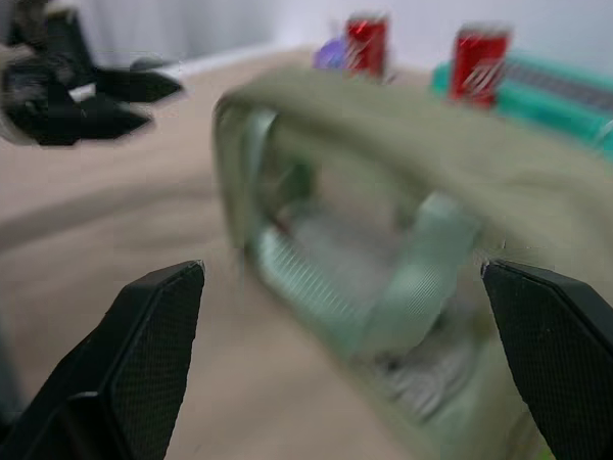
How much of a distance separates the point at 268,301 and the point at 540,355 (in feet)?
0.790

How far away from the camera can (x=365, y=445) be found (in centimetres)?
21.8

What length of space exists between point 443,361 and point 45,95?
324mm

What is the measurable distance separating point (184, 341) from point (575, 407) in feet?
0.245

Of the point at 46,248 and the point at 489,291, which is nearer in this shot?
the point at 489,291

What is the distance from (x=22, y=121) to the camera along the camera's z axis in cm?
29.4

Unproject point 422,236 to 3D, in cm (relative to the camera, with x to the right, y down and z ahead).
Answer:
(4.5, 0.3, 15.9)

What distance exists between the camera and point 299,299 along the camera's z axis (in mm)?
266

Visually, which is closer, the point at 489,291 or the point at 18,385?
the point at 489,291

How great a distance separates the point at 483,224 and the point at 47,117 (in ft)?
0.993

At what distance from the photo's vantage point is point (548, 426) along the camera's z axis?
7.6cm

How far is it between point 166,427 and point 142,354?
0.019m

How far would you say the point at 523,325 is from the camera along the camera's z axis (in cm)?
8.5

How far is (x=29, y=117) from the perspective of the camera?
0.959 feet

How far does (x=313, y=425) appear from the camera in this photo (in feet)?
0.750

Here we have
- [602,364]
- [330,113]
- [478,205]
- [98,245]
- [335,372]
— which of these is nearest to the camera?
[602,364]

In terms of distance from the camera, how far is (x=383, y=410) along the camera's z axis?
9.13 inches

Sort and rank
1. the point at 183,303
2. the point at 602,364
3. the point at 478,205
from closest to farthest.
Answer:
the point at 602,364 < the point at 183,303 < the point at 478,205

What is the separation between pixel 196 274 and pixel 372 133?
0.114 m

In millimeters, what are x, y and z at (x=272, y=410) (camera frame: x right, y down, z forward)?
(-20, 106, 238)

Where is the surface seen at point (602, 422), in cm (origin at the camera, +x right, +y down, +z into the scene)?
(4.6, 3.0, 6.3)

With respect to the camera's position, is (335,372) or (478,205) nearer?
(478,205)

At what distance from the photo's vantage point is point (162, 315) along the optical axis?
2.92 inches
